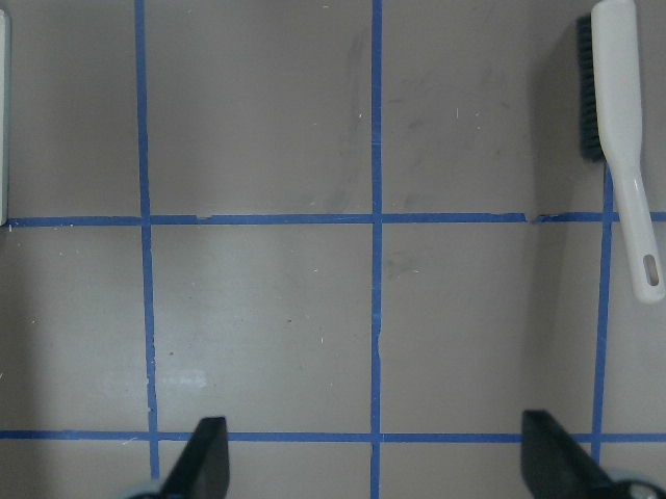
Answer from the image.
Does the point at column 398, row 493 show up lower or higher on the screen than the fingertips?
lower
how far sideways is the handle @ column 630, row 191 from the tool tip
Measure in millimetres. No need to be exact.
250 mm right
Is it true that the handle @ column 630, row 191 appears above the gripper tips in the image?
yes
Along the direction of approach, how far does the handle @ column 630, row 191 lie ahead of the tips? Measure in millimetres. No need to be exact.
~285 mm
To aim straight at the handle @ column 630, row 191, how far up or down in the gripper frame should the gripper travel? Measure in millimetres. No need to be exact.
82 mm up
